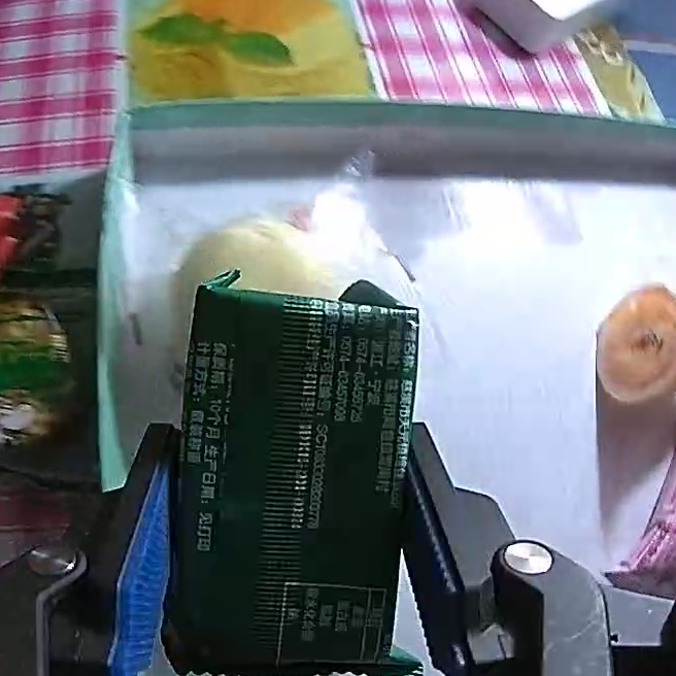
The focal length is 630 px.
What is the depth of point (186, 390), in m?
0.104
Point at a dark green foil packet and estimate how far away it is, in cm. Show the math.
Position in the image: (285, 517)
Edge pixels: (177, 473), (403, 477)
Apparent span = √((403 − 177)² + (477 − 473)²) = 226 px
Physical span ≈ 3.8 cm
Depth = focal length × physical span ÷ apparent span = 630 × 3.8 ÷ 226 = 10.6 cm
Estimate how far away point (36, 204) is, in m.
0.239
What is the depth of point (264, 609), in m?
0.098
